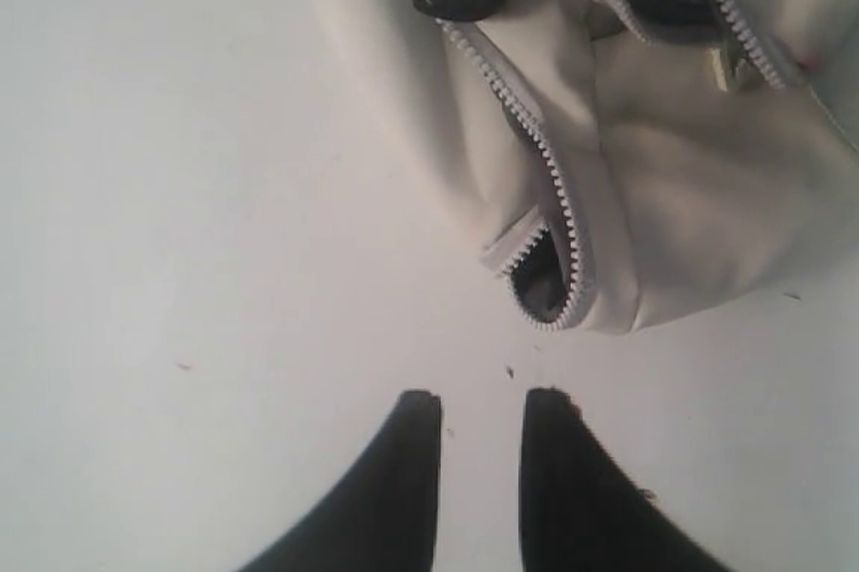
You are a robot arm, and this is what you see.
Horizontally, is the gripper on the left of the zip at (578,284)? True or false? True
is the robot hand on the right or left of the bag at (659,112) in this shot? Left
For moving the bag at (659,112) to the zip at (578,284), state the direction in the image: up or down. Down
